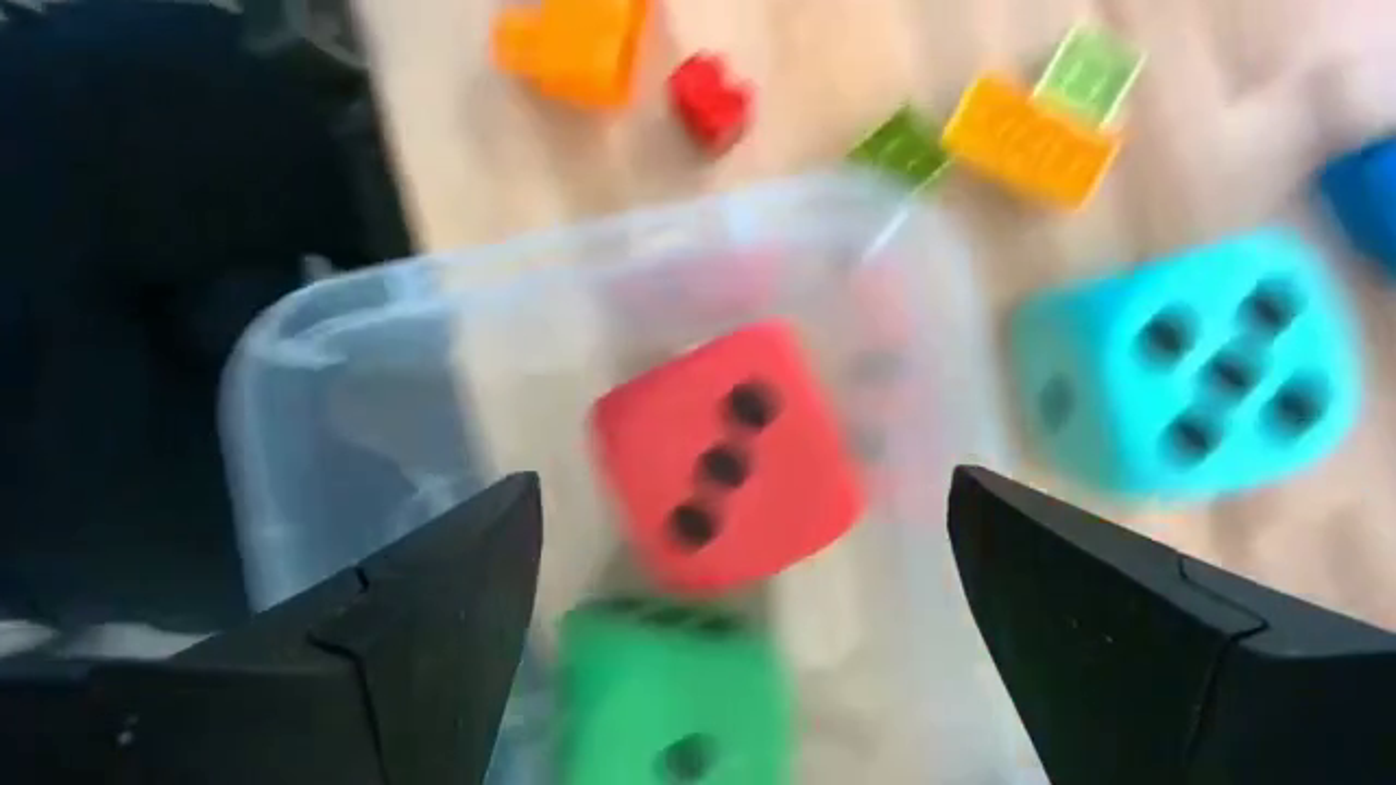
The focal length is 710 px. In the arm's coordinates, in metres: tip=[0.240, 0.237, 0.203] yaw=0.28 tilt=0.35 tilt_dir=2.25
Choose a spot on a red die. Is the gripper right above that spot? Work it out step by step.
Red die: at (731, 456)
Where the gripper would land: (779, 432)
Error right in the image ≈ -0.016 m
Error up in the image ≈ -0.008 m
Image right, in the arm's axes = (cos(yaw), sin(yaw)) = (cos(0.28), sin(0.28)) = (0.961, 0.276)
Image up, in the arm's axes = (-sin(yaw), cos(yaw)) = (-0.276, 0.961)
Move = error right * image right + error up * image up = -0.016 * (0.961, 0.276) + (-0.008) * (-0.276, 0.961) = (-0.013, -0.012) m
Goal = tip + move = (0.240, 0.237) + (-0.013, -0.012) = (0.227, 0.225) m
Distance to move = sqrt((-0.013)^2 + (-0.012)^2) = 0.018 m
Lined up (within 0.02 m)? 0.018 < 0.02, so yes
